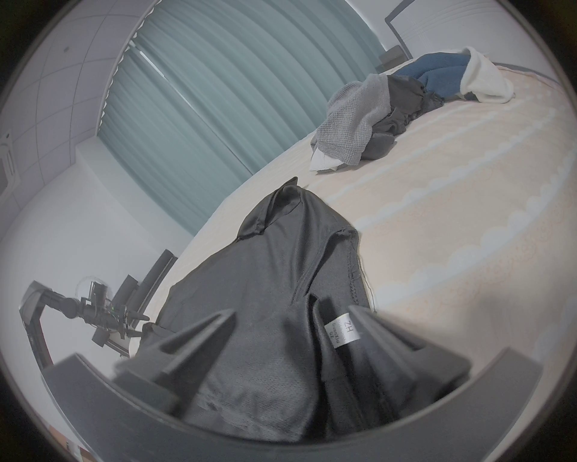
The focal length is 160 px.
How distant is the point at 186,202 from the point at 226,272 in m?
2.237

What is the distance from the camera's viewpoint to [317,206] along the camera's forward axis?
195 mm

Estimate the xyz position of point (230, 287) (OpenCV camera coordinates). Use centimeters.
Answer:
(-8.8, 8.4, 22.0)

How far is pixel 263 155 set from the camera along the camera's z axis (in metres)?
1.446

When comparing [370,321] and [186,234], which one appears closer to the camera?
[370,321]

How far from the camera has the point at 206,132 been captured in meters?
1.349

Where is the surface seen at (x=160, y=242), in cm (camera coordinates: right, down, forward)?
(-189.0, 16.9, 189.8)

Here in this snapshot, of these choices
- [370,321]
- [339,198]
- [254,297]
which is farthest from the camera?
[339,198]

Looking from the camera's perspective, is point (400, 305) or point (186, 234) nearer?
point (400, 305)

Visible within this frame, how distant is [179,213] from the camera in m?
2.133

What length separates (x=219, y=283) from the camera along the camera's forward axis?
252 millimetres

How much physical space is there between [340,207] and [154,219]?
267.9 cm

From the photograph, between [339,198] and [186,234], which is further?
[186,234]

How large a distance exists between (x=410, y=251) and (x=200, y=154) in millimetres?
1989

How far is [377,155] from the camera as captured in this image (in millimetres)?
207

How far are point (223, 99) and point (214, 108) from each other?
0.446 ft

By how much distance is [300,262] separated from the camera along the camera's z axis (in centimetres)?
15.8

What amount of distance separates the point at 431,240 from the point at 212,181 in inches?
79.72

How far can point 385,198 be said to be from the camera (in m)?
0.148

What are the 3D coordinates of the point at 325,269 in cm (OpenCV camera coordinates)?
(3.3, 3.4, 13.6)

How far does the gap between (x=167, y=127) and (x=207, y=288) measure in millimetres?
2035

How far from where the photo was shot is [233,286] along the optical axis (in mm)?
216

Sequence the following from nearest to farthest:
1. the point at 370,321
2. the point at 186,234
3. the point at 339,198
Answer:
the point at 370,321
the point at 339,198
the point at 186,234
